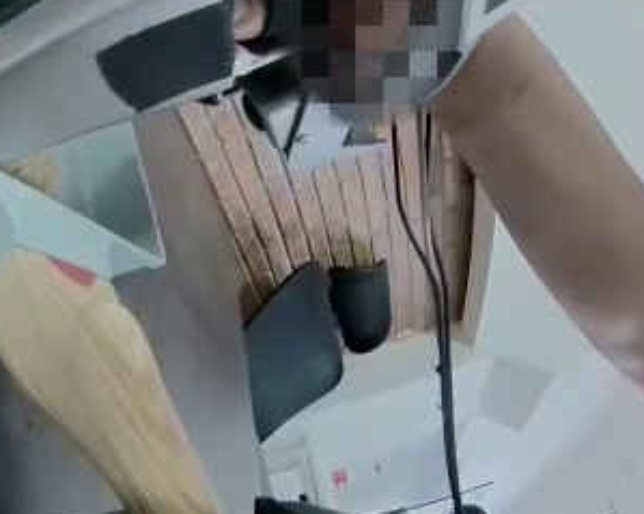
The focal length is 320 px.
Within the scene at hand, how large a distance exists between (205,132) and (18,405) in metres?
0.73

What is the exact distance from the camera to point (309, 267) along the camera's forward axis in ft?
2.60

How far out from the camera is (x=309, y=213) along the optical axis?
2.927 feet

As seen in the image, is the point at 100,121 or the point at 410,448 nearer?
the point at 100,121

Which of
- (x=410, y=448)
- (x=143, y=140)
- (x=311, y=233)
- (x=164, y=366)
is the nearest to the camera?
(x=164, y=366)

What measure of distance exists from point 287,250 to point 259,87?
31.91 inches

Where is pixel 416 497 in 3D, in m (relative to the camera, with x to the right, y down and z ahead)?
(0.688, 1.401, 1.721)

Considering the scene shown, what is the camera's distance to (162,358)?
179mm

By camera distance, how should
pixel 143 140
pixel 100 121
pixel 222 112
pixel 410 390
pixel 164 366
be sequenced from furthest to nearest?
pixel 410 390 → pixel 222 112 → pixel 143 140 → pixel 164 366 → pixel 100 121

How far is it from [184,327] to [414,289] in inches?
39.60

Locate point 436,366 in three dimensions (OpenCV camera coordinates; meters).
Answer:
(0.421, 0.367, 1.159)

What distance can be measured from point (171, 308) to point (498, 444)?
1.94m

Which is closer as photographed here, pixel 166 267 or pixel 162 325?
pixel 162 325

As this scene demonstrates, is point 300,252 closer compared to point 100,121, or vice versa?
point 100,121

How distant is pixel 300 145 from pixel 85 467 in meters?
0.15

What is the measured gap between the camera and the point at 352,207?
3.040 ft

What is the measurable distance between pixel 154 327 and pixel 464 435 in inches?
66.27

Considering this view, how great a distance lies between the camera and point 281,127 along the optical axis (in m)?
0.13

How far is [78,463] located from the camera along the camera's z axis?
0.08 m

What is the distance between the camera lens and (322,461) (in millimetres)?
1243

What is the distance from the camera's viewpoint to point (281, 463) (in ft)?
3.90

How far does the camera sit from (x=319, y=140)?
14.0cm

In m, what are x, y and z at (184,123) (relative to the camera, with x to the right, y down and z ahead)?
(-0.280, -0.309, 0.684)
